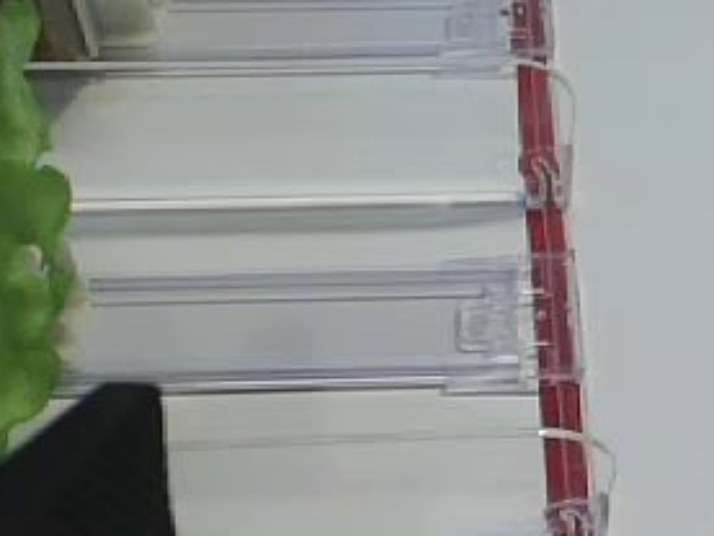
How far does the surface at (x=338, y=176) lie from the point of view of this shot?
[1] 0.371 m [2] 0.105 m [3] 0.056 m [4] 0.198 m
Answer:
[1] 0.371 m
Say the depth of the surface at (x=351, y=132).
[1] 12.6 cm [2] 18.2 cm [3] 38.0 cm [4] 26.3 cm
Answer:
[3] 38.0 cm
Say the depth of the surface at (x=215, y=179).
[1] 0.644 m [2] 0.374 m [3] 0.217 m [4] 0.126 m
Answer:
[2] 0.374 m
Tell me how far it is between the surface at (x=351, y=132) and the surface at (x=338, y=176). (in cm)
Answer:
1.7 cm
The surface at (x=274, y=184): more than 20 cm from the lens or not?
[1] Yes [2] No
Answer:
[1] Yes
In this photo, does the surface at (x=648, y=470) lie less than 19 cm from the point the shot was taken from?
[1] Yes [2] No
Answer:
[2] No
